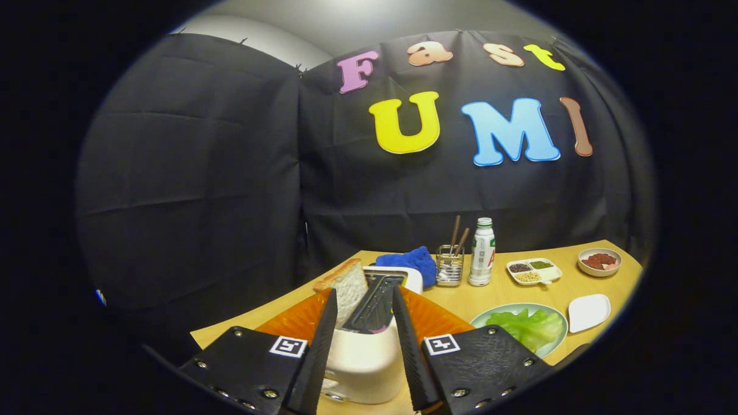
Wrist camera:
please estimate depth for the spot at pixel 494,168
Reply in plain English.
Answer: The spot at pixel 494,168 lies at roughly 606 millimetres from the camera.
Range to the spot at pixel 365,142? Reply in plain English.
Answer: The spot at pixel 365,142 is at a depth of 844 millimetres.
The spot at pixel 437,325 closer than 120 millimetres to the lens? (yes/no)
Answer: Yes
